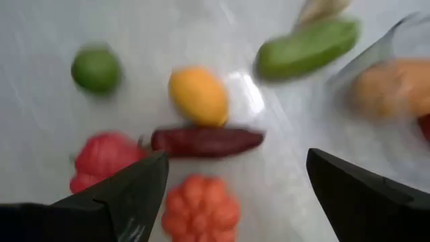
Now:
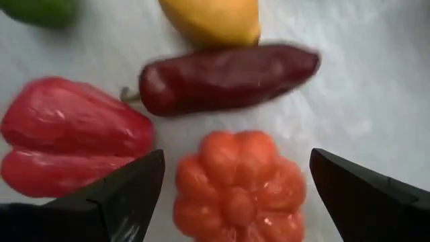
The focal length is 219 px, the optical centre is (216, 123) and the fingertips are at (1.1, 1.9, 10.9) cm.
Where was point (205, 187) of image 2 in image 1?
[181, 209]
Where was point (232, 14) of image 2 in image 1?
[211, 108]
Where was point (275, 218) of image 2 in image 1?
[218, 231]
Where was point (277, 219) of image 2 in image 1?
[219, 231]
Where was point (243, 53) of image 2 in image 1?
[215, 131]
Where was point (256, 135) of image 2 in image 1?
[216, 181]
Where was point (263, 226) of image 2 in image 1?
[211, 235]
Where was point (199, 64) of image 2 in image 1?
[189, 135]
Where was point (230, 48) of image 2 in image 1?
[208, 128]
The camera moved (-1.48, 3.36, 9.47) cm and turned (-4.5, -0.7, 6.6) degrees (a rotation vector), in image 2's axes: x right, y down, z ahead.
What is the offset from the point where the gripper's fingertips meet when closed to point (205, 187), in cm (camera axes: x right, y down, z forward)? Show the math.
In image 1: (181, 209)
Lens distortion: small
Without the rotation = (181, 209) rotated by (4.5, 0.7, -6.6) degrees = (194, 193)
Parallax in x = 194 − 205 = -11 px
Pixels from centre = 194 − 216 = -22 px
Depth = (focal length × move right − pixels from centre × move ahead) / parallax = (219 × (-1.48) − (-22) × 9.47) / (-11) = (-324.12 − (-208.34)) / (-11) = -115.78 / (-11) = 10.5 cm
Right of the camera = (x − centre x) × depth / focal length = (205 − 216) × 10.5 / 219 = -0.5 cm
Down from the camera = (y − centre y) × depth / focal length = (187 − 123) × 10.5 / 219 = 3.1 cm
From the fingertips = (right, down, depth) − fingertips = (-0.5, 3.1, 10.5) − (1.1, 1.9, 10.9) = (-1.6, 1.2, -0.4) cm
Is that point where the fingertips would close? maybe
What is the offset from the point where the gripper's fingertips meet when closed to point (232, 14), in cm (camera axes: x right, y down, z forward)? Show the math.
In image 1: (211, 108)
Lens distortion: small
Without the rotation = (211, 108) rotated by (4.5, 0.7, -6.6) degrees = (211, 91)
Parallax in y = 91 − 14 = 77 px
Pixels from centre = 91 − 123 = -32 px
Depth = (focal length × move down − pixels from centre × move ahead) / parallax = (219 × 3.36 − (-32) × 9.47) / 77 = (735.84 − (-303.04)) / 77 = 1038.88 / 77 = 13.5 cm
Right of the camera = (x − centre x) × depth / focal length = (232 − 216) × 13.5 / 219 = 1.0 cm
Down from the camera = (y − centre y) × depth / focal length = (14 − 123) × 13.5 / 219 = -6.7 cm
From the fingertips = (right, down, depth) − fingertips = (1.0, -6.7, 13.5) − (1.1, 1.9, 10.9) = (-0.1, -8.6, 2.6) cm
Is that point where the fingertips would close? no
